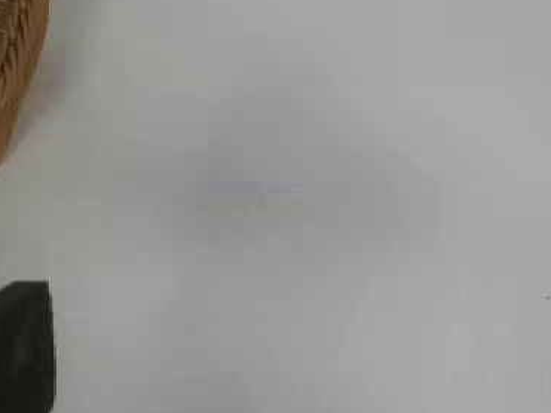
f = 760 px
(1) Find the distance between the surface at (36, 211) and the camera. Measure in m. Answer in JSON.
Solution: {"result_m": 0.440}
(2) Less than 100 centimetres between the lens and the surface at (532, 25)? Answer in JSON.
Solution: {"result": true}
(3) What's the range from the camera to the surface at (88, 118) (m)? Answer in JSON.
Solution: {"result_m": 0.489}
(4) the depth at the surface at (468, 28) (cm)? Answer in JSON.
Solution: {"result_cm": 55.2}
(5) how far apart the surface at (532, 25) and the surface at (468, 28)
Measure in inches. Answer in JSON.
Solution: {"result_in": 1.9}
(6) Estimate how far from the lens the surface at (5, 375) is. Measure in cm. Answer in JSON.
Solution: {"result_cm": 10.6}
